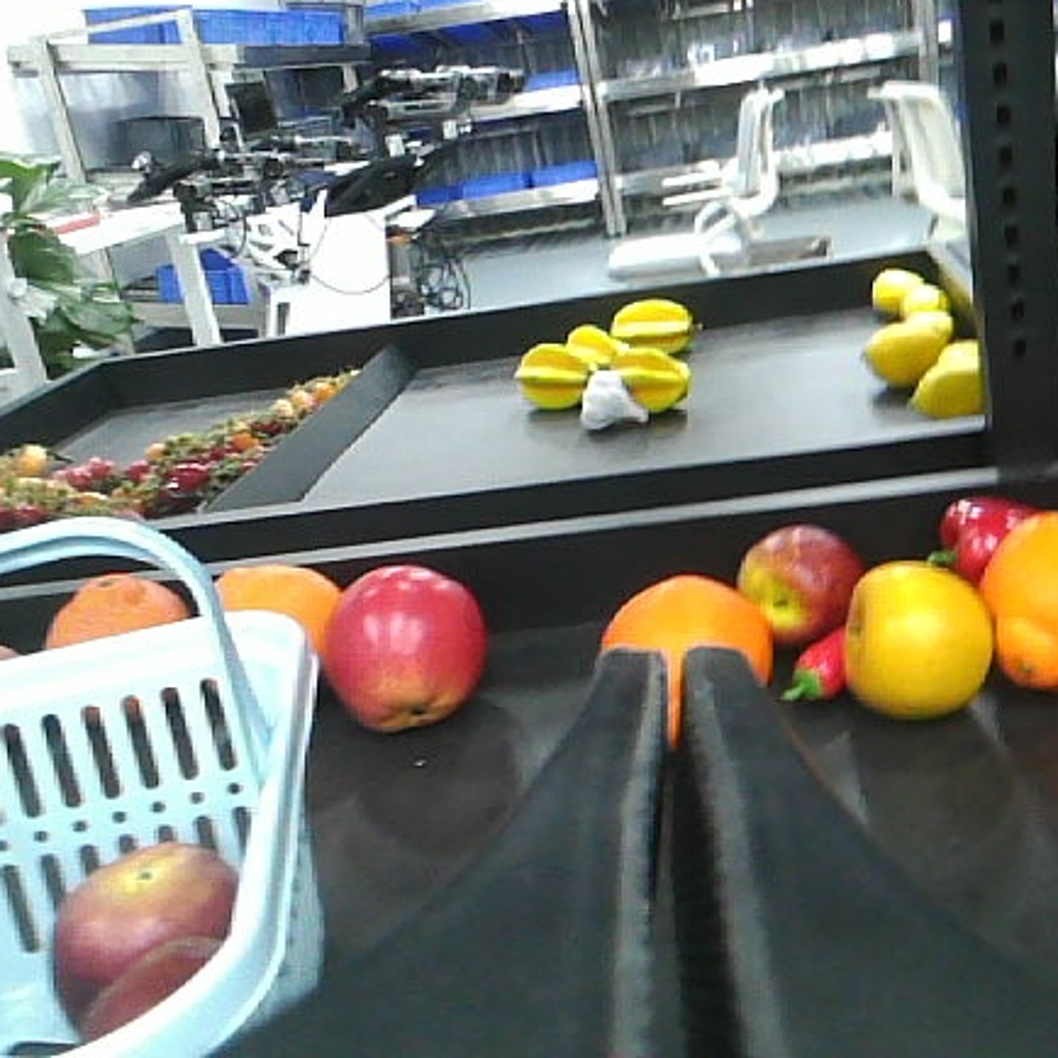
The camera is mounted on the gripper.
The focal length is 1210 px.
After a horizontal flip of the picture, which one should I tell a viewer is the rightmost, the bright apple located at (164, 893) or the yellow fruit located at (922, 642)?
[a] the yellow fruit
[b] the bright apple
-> b
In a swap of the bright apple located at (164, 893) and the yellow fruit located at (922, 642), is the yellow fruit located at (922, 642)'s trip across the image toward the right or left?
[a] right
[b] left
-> b
